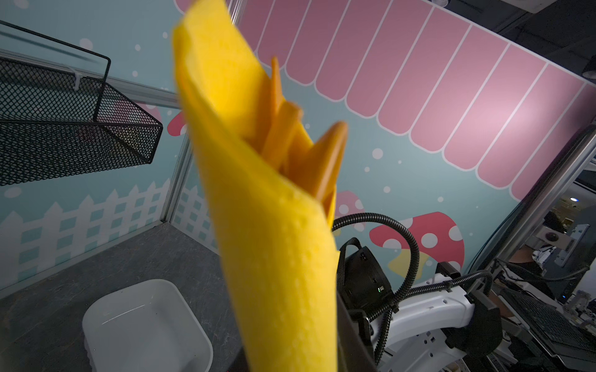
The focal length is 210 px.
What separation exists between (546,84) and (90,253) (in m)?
1.283

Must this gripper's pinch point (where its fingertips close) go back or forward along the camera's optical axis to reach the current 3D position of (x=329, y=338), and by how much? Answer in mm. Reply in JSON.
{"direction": "back", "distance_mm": 41}

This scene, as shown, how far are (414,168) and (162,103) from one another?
73.7cm

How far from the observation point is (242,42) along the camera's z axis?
0.062 metres

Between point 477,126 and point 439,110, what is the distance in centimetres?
11.0

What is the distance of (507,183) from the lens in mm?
596

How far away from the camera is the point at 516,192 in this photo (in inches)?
23.51

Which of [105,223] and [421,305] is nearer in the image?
[421,305]

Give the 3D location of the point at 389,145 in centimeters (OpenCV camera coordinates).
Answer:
(26.6, -9.6, 63.2)

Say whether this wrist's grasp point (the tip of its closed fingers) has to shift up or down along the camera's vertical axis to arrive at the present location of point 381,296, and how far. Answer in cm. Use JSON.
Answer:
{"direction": "down", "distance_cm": 8.2}

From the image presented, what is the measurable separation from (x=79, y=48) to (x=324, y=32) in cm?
54.7

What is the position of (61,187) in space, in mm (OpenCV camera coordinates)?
(-523, 17, 451)

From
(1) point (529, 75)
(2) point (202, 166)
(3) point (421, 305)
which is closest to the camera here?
(2) point (202, 166)

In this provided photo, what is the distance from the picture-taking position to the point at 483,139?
1.924ft

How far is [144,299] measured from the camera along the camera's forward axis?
1.632 ft

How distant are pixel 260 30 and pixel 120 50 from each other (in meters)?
0.374

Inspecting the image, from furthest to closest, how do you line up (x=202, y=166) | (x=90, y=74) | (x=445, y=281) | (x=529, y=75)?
1. (x=529, y=75)
2. (x=90, y=74)
3. (x=445, y=281)
4. (x=202, y=166)

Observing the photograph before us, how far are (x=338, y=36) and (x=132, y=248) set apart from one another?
2.769 feet

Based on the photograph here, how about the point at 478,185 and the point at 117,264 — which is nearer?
the point at 117,264

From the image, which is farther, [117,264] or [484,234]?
[484,234]

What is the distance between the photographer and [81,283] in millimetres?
483

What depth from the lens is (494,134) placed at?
0.579 metres

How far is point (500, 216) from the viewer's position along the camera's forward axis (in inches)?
24.22

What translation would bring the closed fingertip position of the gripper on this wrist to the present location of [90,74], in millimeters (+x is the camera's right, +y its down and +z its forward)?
(-393, -234, 292)

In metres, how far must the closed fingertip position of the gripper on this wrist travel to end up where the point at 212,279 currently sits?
0.677

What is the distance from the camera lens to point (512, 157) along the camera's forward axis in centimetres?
58.3

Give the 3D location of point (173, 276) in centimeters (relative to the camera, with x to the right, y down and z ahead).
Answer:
(-37.4, 26.4, 60.3)
